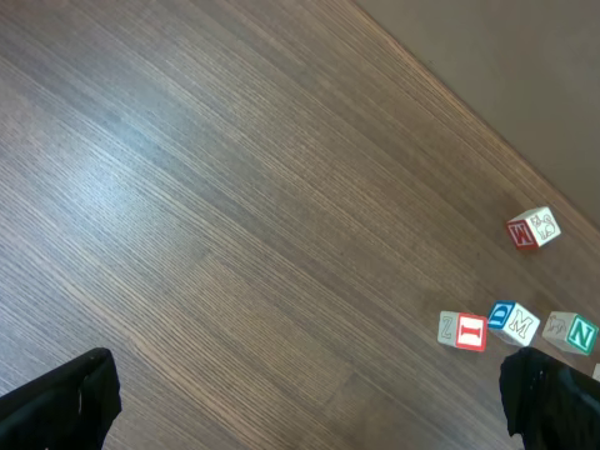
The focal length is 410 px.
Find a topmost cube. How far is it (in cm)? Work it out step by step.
Location: (534, 229)
Opposite edges: (525, 212), (541, 245)
Apparent size = sqrt((541 - 525)^2 + (245 - 212)^2) = 37 px
Physical size ≈ 3.4 cm
Distance = focal length * physical size / apparent size = 410 * 3.4 / 37 = 37.7 cm
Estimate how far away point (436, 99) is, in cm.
41.7
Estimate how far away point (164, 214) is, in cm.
34.3
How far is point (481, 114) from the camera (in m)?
0.423
